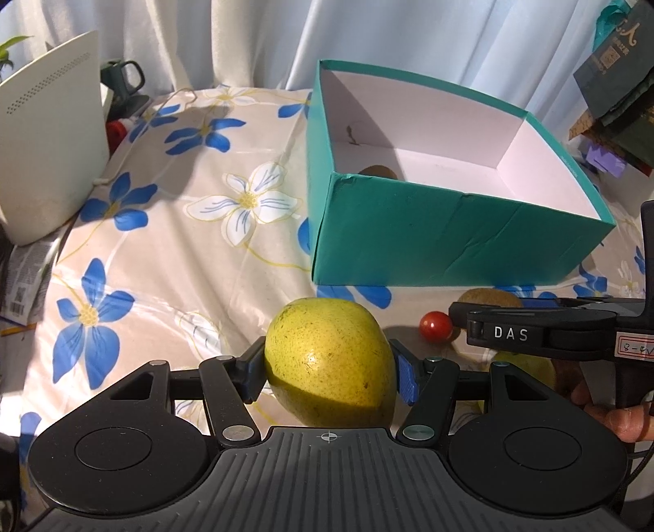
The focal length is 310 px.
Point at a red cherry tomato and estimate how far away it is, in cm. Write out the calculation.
Location: (436, 325)
Edges: (434, 311), (437, 342)
Apparent size = √((437 - 434)² + (342 - 311)²) = 31 px
Real size ≈ 2.3 cm
Distance from the camera = focal length · real size / apparent size = 310 · 2.3 / 31 = 23.0 cm
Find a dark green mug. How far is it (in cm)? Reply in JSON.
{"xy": [123, 78], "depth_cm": 33.4}
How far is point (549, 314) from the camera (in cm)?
12.8
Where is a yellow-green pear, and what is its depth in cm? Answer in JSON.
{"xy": [327, 360], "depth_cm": 9.9}
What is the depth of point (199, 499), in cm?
4.0
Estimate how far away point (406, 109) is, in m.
0.316
